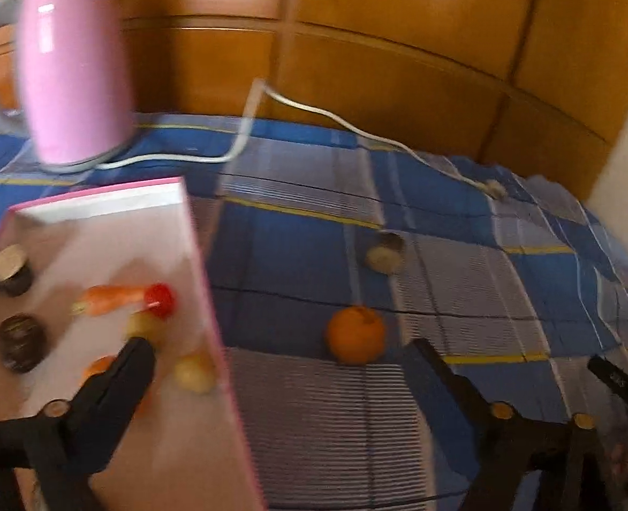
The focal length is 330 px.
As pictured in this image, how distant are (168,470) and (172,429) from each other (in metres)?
0.026

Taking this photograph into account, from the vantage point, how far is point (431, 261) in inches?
12.85

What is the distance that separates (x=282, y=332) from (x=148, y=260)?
0.405ft

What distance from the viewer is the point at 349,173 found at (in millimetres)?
411

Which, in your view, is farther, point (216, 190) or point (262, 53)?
point (262, 53)

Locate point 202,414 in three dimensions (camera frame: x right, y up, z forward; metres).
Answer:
(-0.064, -0.096, 0.173)

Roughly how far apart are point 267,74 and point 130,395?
0.478 m

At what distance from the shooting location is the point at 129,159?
0.326 metres

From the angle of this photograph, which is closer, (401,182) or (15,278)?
(15,278)

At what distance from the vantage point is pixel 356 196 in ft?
1.240

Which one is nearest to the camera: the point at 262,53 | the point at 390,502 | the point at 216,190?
the point at 390,502

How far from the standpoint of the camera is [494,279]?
1.080 feet

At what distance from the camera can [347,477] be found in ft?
0.541

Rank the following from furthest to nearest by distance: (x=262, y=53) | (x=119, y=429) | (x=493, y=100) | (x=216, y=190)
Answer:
(x=493, y=100) > (x=262, y=53) > (x=216, y=190) > (x=119, y=429)

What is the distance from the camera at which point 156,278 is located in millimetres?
233

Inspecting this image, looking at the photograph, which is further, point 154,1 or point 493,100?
point 493,100

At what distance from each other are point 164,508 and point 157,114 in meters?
0.492

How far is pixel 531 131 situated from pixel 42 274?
754 millimetres

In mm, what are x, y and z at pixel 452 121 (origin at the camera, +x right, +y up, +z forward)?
(243, 224, 496)

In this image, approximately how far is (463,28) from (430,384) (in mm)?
523

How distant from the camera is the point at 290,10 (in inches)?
14.70

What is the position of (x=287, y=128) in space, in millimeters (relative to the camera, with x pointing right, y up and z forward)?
(-37, 185, 456)

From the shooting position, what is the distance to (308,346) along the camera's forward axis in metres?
0.229
